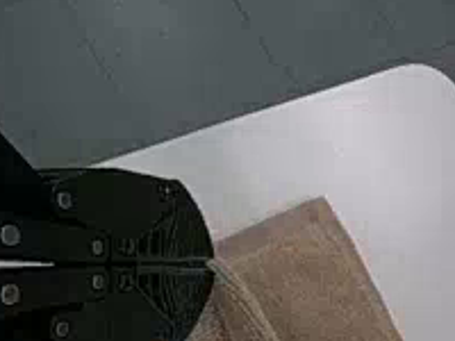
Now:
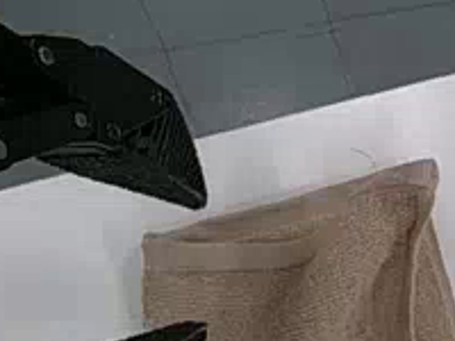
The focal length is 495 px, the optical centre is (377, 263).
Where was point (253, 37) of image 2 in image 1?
[222, 115]
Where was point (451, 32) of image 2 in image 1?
hidden
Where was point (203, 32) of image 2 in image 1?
[175, 118]
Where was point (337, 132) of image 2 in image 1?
[257, 137]
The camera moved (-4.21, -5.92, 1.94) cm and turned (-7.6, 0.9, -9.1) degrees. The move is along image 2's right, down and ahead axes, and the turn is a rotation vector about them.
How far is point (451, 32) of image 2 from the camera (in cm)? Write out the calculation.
Match in image 1: hidden, so can't triangulate
Estimated depth ≈ 135.8 cm
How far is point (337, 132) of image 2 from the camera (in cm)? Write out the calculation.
Match in image 1: (257, 137)
Lens distortion: small
Corrected for the turn = (257, 137) rotated by (7.6, -0.9, 9.1) degrees = (271, 45)
Disparity in y = 45 − 132 = -87 px
Pixels from centre = 45 − 263 = -218 px
Depth = (focal length × move down − pixels from centre × move ahead) ÷ disparity = (495 × (-5.92) − (-218) × 1.94) ÷ (-87) = (-2930.4 − (-422.92)) ÷ (-87) = -2507.48 ÷ (-87) = 28.8 cm
